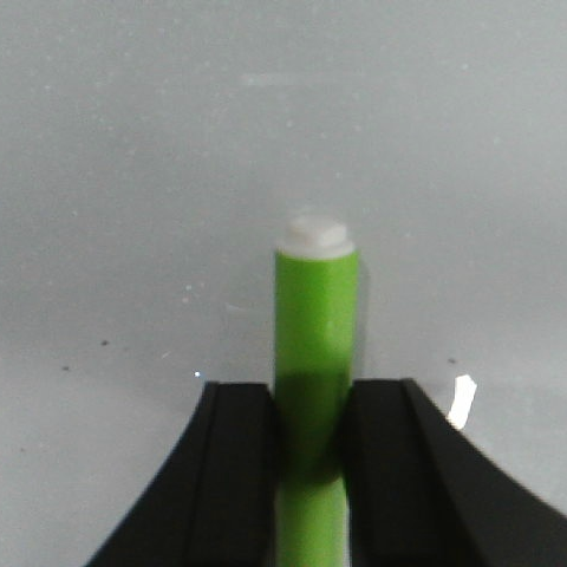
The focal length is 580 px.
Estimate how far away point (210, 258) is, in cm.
11.3
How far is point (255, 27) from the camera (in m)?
0.102
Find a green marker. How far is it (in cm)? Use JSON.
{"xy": [317, 254], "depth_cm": 9.7}
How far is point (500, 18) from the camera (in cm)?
10.0
